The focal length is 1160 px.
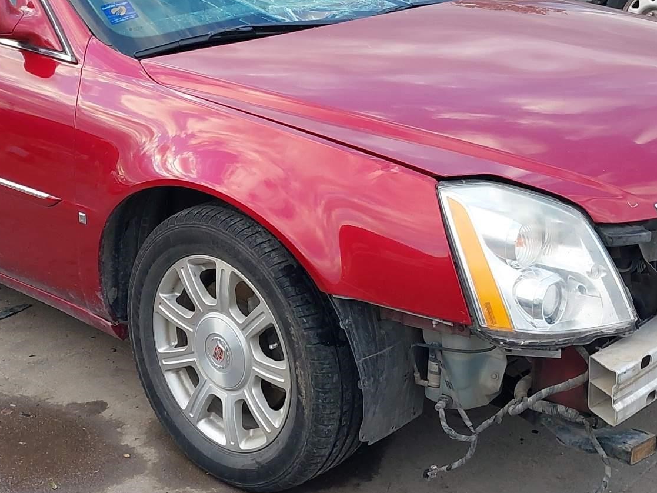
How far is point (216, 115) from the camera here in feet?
9.61

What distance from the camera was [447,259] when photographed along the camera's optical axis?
2.54 m

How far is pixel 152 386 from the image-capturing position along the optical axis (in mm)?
3288

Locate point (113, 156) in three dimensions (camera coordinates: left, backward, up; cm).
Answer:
(59, -313, 25)

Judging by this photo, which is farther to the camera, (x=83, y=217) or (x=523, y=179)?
(x=83, y=217)

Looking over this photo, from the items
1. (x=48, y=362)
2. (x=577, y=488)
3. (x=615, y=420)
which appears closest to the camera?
(x=615, y=420)

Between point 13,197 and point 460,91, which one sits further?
point 13,197

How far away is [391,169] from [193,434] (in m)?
1.04

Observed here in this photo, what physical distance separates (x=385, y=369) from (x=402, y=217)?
0.43 metres

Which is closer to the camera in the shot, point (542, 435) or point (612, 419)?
point (612, 419)

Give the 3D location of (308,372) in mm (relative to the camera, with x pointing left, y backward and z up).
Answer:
(50, -2813, -301)

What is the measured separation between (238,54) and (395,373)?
1.00 metres

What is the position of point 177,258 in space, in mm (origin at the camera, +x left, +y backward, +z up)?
(399, -3044, -32)

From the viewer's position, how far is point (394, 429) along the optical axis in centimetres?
297

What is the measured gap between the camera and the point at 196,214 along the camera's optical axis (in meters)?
2.97

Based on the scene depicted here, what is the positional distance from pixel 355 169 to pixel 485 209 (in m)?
0.32

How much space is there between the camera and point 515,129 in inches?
109

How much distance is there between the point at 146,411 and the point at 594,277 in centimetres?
159

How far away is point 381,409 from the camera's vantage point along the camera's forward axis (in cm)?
287

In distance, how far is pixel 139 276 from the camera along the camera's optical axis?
3.17 m

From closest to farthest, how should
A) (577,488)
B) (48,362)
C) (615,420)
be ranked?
(615,420), (577,488), (48,362)

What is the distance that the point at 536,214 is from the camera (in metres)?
2.57

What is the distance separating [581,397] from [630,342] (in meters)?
0.17
